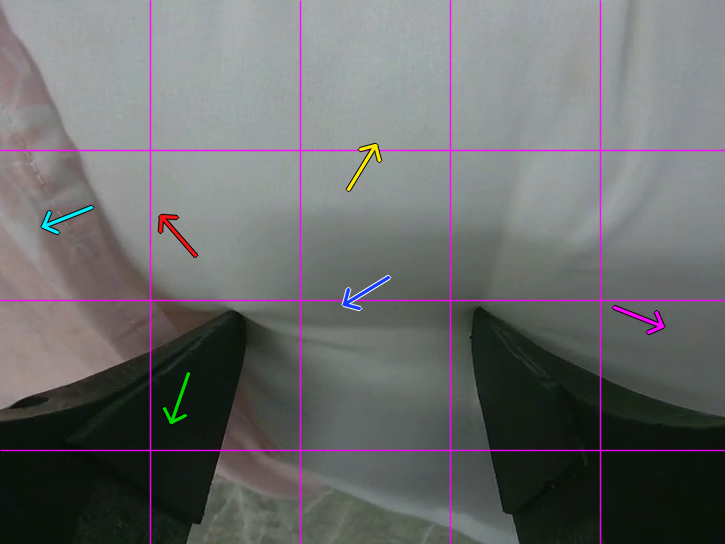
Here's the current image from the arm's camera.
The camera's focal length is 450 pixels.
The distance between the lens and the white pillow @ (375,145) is 114 millimeters.
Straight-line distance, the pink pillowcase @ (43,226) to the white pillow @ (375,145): 99 millimeters.
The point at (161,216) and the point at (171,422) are 62 millimeters apart.
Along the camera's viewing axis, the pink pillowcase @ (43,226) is 131 millimeters out.
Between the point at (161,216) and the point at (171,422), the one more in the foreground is the point at (171,422).
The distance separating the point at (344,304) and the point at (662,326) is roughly 88 millimeters.
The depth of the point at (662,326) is 119 millimeters.
